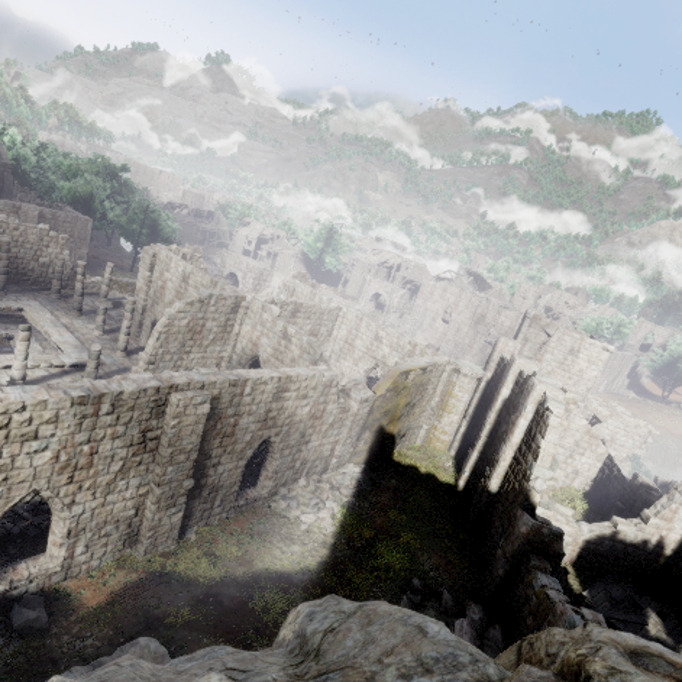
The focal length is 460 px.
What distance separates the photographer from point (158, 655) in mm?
10934

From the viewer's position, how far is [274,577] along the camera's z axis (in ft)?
54.0

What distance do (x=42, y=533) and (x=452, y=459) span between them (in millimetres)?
22805

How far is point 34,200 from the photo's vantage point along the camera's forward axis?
5577 cm

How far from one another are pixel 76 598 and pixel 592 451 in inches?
1163

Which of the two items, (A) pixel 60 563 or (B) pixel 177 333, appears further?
(B) pixel 177 333

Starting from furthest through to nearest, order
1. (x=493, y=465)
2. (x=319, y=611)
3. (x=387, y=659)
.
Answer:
(x=493, y=465) > (x=319, y=611) > (x=387, y=659)

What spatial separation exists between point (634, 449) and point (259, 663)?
37.8 meters

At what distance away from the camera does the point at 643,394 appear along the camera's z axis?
241ft

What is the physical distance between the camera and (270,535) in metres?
18.4

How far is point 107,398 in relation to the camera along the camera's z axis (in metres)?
12.9

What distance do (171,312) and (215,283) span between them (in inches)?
214

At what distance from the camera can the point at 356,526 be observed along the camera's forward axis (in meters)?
20.6

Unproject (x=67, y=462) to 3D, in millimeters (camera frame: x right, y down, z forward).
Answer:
(-7331, 3337, 12723)

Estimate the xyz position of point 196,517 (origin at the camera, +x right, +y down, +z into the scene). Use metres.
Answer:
(-5.46, 6.79, 17.56)

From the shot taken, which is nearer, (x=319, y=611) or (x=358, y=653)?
(x=358, y=653)

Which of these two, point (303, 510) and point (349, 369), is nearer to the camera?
point (303, 510)

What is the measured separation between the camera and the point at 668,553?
69.0 feet

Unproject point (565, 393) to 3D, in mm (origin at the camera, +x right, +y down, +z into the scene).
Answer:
(10253, 2434, 20417)

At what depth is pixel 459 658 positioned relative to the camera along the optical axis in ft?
15.9

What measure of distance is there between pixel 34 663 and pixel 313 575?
28.1 feet

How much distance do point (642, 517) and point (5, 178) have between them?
74.3 m

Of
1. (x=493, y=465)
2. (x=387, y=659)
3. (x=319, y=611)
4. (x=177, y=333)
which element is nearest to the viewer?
(x=387, y=659)
